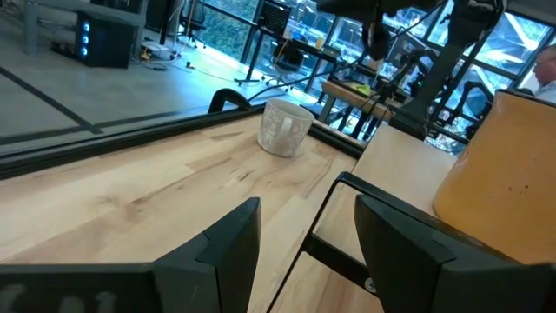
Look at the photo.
[request] What's the fingertip-to-target distance if the target is the pale grey-white mug near [284, 128]? Use a full sentence.
[reply] Measured at the fingertips, my distance to the pale grey-white mug near [284, 128] is 0.432 m.
